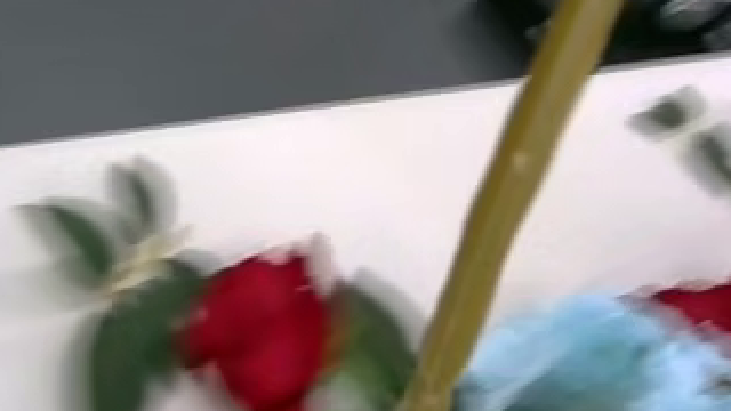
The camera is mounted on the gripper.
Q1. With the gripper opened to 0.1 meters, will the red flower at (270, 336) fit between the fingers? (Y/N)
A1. Y

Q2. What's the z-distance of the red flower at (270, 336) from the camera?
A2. Roughly 0.392 meters

